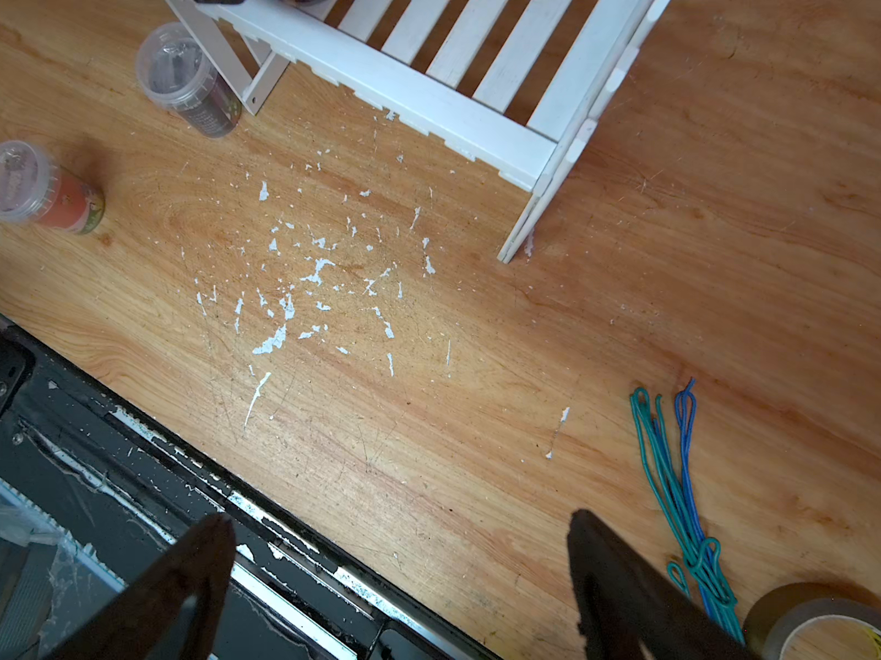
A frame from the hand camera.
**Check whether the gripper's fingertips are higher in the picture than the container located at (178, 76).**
no

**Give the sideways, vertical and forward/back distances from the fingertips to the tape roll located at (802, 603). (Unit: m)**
0.277 meters to the right; 0.187 meters down; 0.086 meters forward

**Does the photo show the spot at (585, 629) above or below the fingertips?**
below

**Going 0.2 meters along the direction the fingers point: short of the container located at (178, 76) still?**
yes

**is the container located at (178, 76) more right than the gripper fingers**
no

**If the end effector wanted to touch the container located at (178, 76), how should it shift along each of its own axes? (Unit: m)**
0.193 meters to the left; 0.123 meters up; 0.313 meters forward

